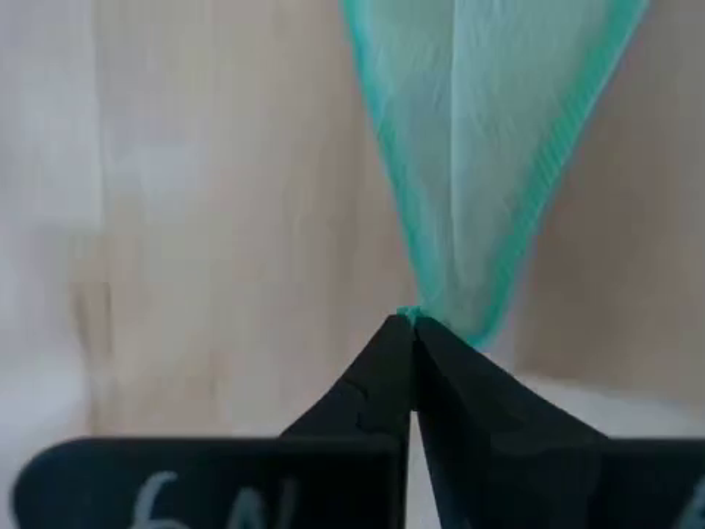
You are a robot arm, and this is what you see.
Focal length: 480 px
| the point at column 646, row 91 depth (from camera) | 10 cm |
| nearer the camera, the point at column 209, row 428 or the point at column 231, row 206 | The point at column 231, row 206 |
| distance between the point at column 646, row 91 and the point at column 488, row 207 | 4 cm |
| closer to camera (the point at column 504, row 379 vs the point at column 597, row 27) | The point at column 504, row 379 |
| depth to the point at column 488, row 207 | 12 cm |
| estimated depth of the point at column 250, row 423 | 17 cm |
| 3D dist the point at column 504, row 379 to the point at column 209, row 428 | 14 cm |
